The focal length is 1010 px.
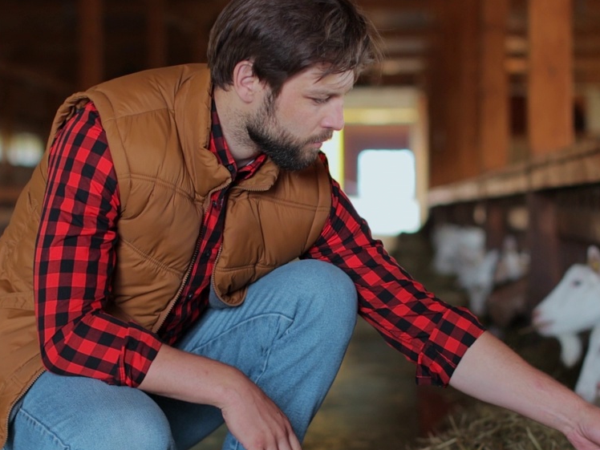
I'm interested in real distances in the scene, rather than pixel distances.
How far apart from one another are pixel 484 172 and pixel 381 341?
1.97 meters

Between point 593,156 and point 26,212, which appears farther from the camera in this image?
point 593,156

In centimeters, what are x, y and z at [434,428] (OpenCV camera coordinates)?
(37, 55, 275)

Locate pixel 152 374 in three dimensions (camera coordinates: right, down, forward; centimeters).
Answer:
(-22, 23, 155)

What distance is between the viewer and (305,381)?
1857mm

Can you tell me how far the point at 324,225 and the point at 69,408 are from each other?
608mm

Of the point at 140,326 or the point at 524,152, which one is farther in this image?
the point at 524,152

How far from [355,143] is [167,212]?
24.7 m

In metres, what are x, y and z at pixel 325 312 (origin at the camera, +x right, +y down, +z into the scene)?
(0.05, 0.16, 1.85)

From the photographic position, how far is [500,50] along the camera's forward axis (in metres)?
6.40

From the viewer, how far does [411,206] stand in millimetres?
27149

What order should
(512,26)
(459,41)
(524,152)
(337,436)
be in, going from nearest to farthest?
1. (337,436)
2. (459,41)
3. (512,26)
4. (524,152)

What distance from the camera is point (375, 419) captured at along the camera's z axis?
3.18 meters

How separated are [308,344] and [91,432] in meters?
0.46

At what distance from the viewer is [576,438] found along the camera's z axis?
1.61 m

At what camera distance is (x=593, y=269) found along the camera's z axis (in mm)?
2996

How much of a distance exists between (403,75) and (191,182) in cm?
1915

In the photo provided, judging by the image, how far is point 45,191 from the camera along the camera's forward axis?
1.68 m

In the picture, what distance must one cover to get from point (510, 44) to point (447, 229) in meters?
8.94

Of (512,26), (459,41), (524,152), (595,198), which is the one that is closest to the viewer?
(595,198)

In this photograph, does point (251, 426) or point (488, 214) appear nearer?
point (251, 426)

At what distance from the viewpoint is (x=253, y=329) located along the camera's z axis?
74.4 inches

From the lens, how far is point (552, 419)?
5.40 feet
